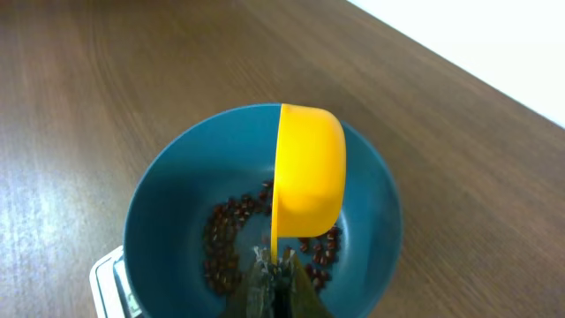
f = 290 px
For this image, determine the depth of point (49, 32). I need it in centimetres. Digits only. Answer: 52.8
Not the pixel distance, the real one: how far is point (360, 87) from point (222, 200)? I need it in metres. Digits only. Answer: 0.239
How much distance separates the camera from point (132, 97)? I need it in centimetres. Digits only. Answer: 40.1
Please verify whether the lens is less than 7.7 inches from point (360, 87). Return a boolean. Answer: False
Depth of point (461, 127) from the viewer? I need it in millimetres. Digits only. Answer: 324
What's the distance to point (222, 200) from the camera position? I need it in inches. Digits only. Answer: 9.8
